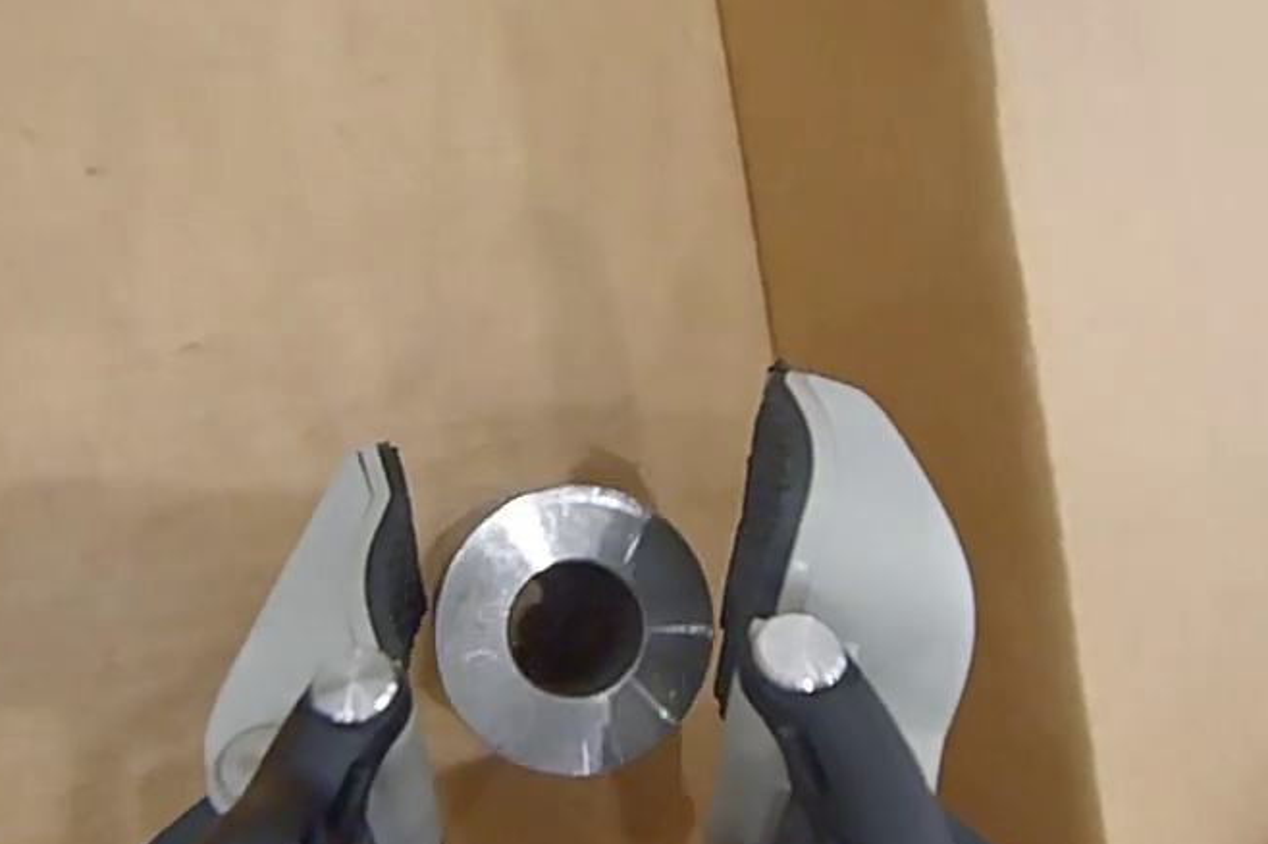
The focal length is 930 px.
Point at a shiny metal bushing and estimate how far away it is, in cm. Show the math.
Location: (656, 634)
Opposite edges: (472, 732), (675, 529)
Size in pixels = sqrt((675 - 472)**2 + (732 - 529)**2) = 287 px
Physical size ~ 3.6 cm
Depth = focal length * physical size / size in pixels = 930 * 3.6 / 287 = 11.7 cm
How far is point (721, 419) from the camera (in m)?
0.181
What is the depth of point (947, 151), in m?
0.132
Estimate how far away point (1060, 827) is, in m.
0.130
